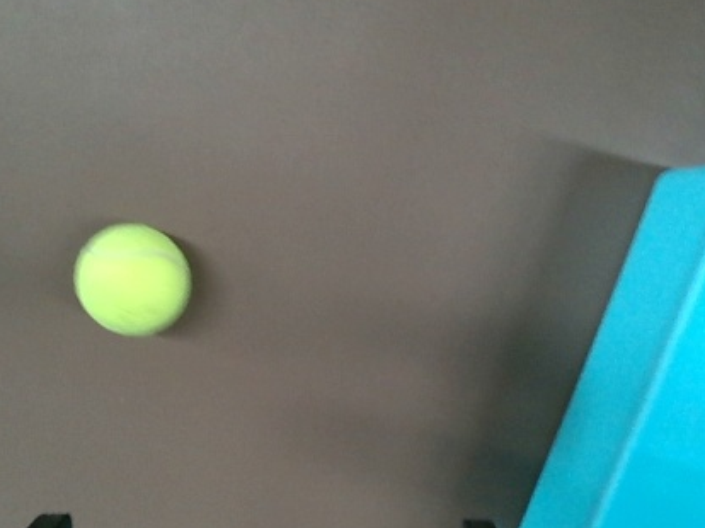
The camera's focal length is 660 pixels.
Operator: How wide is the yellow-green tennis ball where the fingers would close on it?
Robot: Roughly 70 mm.
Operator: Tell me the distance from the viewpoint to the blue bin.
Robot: Roughly 480 mm.
